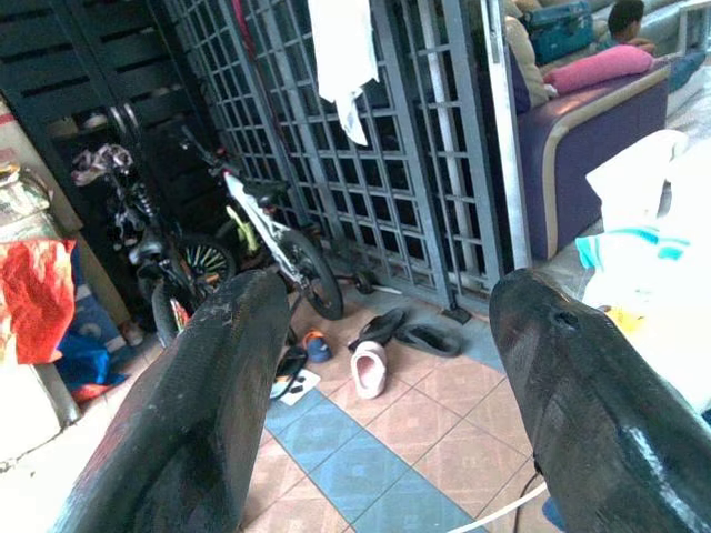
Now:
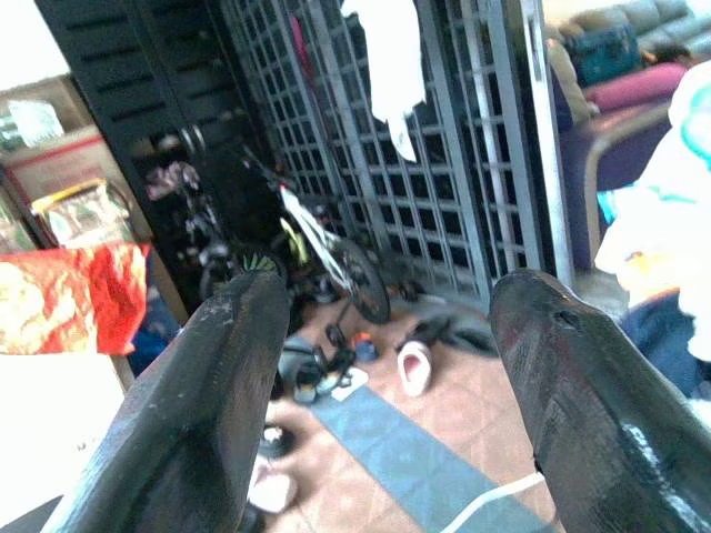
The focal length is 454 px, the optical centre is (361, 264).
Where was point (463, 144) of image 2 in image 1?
[417, 129]
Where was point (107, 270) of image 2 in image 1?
[25, 270]
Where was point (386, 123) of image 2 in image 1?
[334, 105]
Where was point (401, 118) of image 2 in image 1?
[350, 99]
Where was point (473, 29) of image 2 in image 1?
[426, 2]
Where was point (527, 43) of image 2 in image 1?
[484, 22]
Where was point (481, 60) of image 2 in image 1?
[435, 37]
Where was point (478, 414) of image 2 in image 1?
[434, 422]
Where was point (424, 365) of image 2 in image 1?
[379, 367]
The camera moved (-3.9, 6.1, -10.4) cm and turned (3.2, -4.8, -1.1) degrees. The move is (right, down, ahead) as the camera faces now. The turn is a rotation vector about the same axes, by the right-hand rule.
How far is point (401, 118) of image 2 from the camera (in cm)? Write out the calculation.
In image 1: (350, 99)
Lens distortion: small
With the camera's turn undone = (350, 99) rotated by (-3.2, 4.8, 1.1) degrees = (391, 127)
Disparity in x = 391 − 401 = -10 px
Pixels from centre = 391 − 361 = 30 px
Depth = (focal length × move right − pixels from centre × move ahead) ÷ disparity = (454 × (-3.9) − 30 × (-10.4)) ÷ (-10) = (-1770.6 − (-312)) ÷ (-10) = -1458.6 ÷ (-10) = 145.9 cm
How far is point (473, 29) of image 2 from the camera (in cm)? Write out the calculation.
In image 1: (426, 2)
Lens distortion: small
With the camera's turn undone = (426, 2) rotated by (-3.2, 4.8, 1.1) degrees = (468, 33)
Disparity in x = 468 − 473 = -5 px, too small to triangulate
Estimated depth ≈ 116.4 cm
